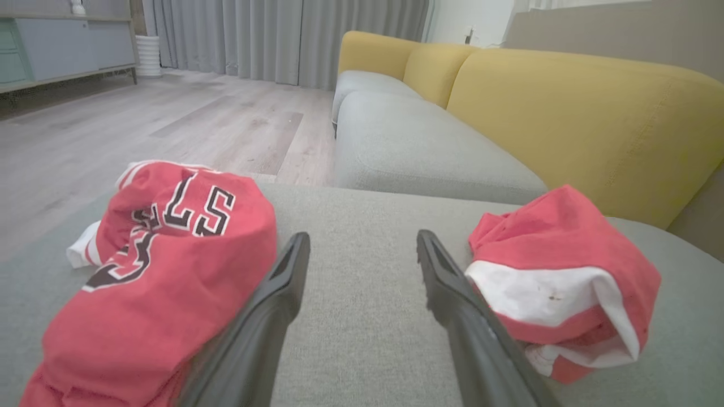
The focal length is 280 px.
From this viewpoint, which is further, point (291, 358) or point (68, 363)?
point (291, 358)

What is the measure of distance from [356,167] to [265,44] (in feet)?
11.151

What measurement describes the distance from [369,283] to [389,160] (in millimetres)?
464

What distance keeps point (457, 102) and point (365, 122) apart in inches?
32.15

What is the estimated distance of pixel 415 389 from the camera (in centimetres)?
19.7

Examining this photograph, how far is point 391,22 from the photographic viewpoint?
326.2cm

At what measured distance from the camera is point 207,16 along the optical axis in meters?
3.063

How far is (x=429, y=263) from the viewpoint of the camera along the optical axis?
8.7 cm

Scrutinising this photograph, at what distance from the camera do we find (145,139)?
1400 mm

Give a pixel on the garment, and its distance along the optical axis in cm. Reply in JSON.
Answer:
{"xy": [559, 282], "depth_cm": 16.0}

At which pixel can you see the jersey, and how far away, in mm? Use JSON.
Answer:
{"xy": [158, 265], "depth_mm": 173}

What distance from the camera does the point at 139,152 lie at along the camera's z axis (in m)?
1.263

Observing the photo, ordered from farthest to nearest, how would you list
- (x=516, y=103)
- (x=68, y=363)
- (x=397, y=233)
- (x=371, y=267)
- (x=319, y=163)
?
(x=319, y=163) → (x=516, y=103) → (x=397, y=233) → (x=371, y=267) → (x=68, y=363)

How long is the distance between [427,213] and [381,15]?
3.678m

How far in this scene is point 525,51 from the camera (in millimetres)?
1093

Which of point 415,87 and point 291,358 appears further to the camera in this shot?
point 415,87

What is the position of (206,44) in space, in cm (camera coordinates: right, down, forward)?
(-185.8, -204.9, 321.2)

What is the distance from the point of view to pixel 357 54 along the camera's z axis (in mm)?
2637

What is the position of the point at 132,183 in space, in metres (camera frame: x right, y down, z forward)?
(-0.192, -0.026, 0.224)
